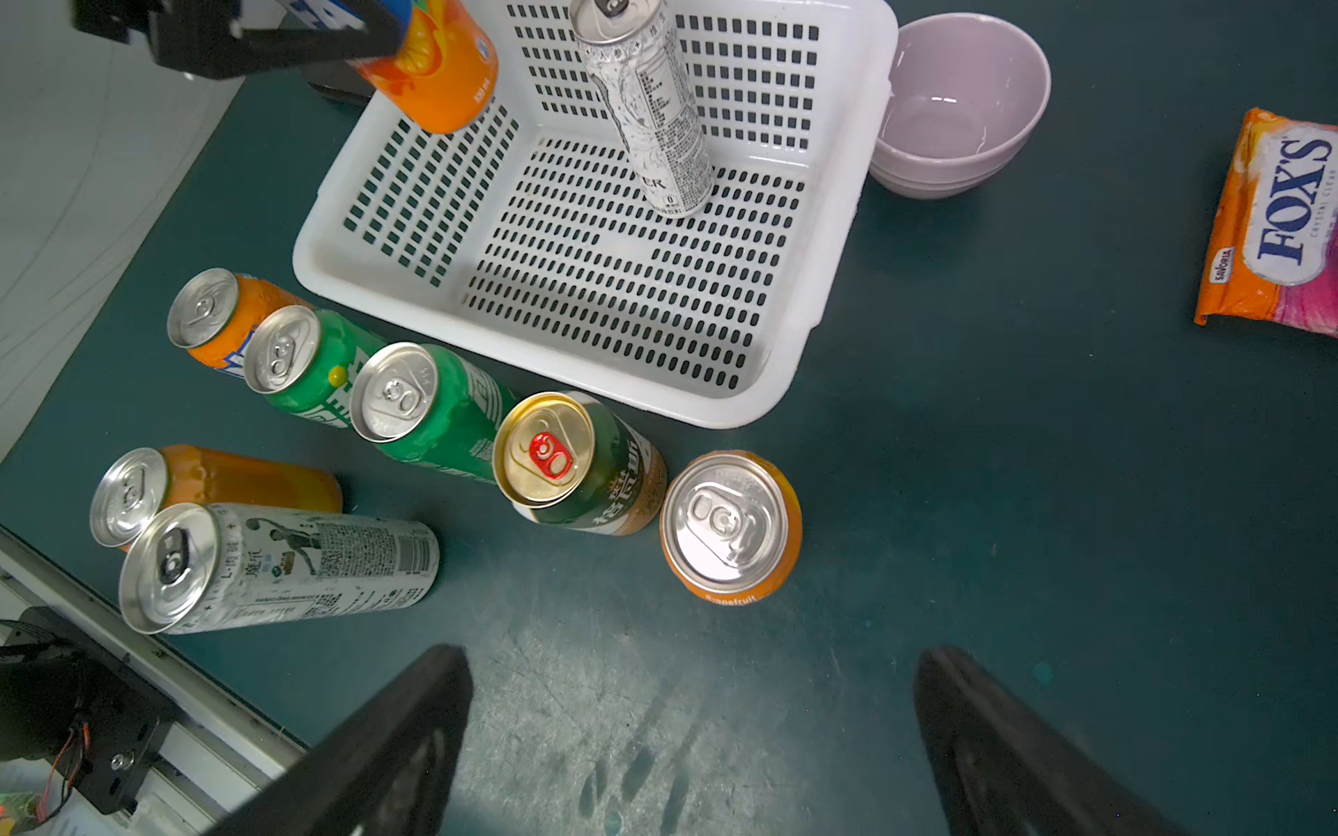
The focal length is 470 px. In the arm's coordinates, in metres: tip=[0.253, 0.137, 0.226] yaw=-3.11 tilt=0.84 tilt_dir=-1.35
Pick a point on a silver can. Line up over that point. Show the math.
Silver can: at (624, 30)
Going straight down, the gripper lands at: (753, 623)
Gap right in the picture ≈ -0.046 m
Gap up in the picture ≈ 0.281 m
Picture right, in the arm's axes = (cos(yaw), sin(yaw)) = (cos(-3.11), sin(-3.11)) = (-1.000, -0.032)
Picture up, in the arm's axes = (-sin(yaw), cos(yaw)) = (0.032, -1.000)
Move = gap right × picture right + gap up × picture up = -0.046 × (-1.000, -0.032) + 0.281 × (0.032, -1.000) = (0.055, -0.280) m
New position = tip + move = (0.253, 0.137) + (0.055, -0.280) = (0.308, -0.143) m
Distance to move = √(0.055² + (-0.280)²) = 0.285 m
Already lined up (within 0.02 m)? 0.285 ≥ 0.02, so no
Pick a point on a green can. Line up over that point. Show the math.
Green can: at (309, 352)
Going straight down, the gripper lands at: (753, 623)
Gap right in the picture ≈ -0.255 m
Gap up in the picture ≈ 0.142 m
Picture right, in the arm's axes = (cos(yaw), sin(yaw)) = (cos(-3.11), sin(-3.11)) = (-1.000, -0.032)
Picture up, in the arm's axes = (-sin(yaw), cos(yaw)) = (0.032, -1.000)
Move = gap right × picture right + gap up × picture up = -0.255 × (-1.000, -0.032) + 0.142 × (0.032, -1.000) = (0.260, -0.134) m
New position = tip + move = (0.253, 0.137) + (0.260, -0.134) = (0.513, 0.003) m
Distance to move = √(0.260² + (-0.134)²) = 0.292 m
Already lined up (within 0.02 m)? 0.292 ≥ 0.02, so no
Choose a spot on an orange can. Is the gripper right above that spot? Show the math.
Orange can: at (225, 303)
Going straight down, the gripper lands at: (753, 623)
Gap right in the picture ≈ -0.330 m
Gap up in the picture ≈ 0.182 m
Picture right, in the arm's axes = (cos(yaw), sin(yaw)) = (cos(-3.11), sin(-3.11)) = (-1.000, -0.032)
Picture up, in the arm's axes = (-sin(yaw), cos(yaw)) = (0.032, -1.000)
Move = gap right × picture right + gap up × picture up = -0.330 × (-1.000, -0.032) + 0.182 × (0.032, -1.000) = (0.336, -0.171) m
New position = tip + move = (0.253, 0.137) + (0.336, -0.171) = (0.589, -0.034) m
Distance to move = √(0.336² + (-0.171)²) = 0.377 m
Lined up (within 0.02 m)? 0.377 ≥ 0.02, so no
